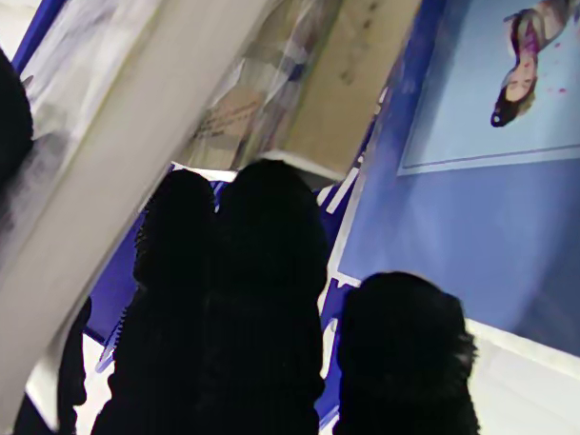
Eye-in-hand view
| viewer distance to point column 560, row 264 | 10.6 cm. |
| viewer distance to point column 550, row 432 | 37.1 cm. |
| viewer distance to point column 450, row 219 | 14.1 cm. |
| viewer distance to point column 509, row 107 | 13.2 cm. |
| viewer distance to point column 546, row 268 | 10.9 cm. |
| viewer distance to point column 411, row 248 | 15.4 cm. |
